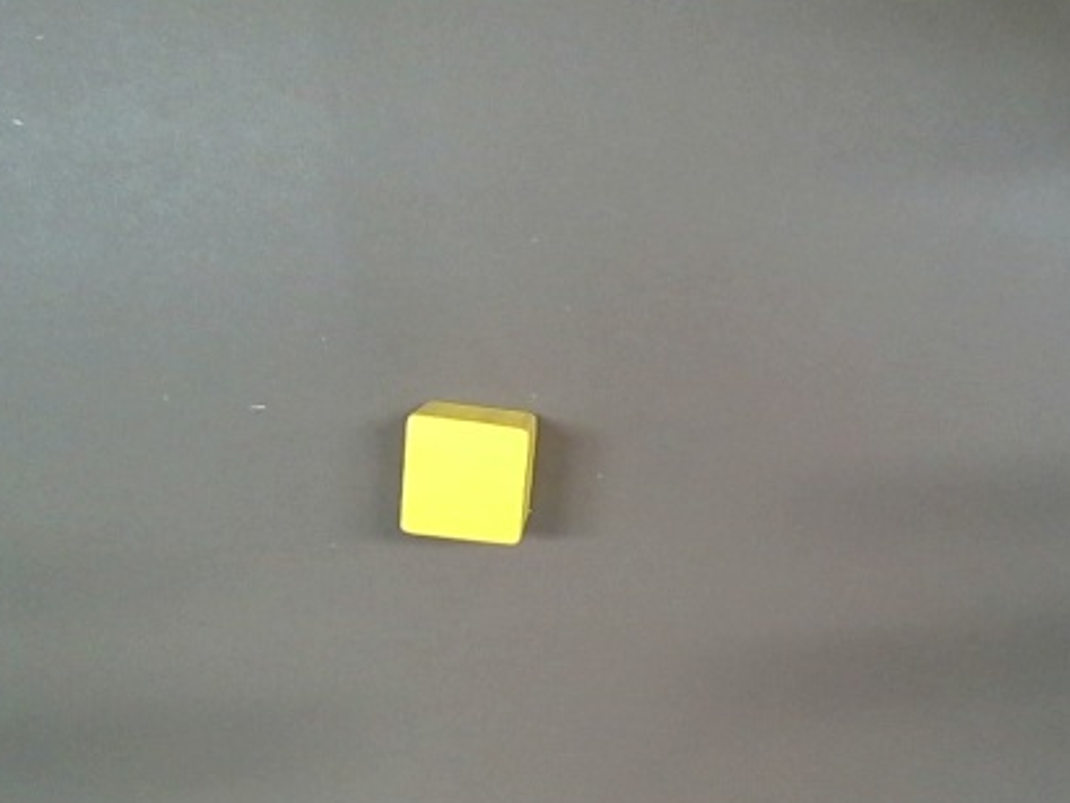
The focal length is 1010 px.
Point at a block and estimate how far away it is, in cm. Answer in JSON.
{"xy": [468, 474], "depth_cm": 40.6}
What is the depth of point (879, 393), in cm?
45.7
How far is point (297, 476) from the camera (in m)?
0.45
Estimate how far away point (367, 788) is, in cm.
49.3
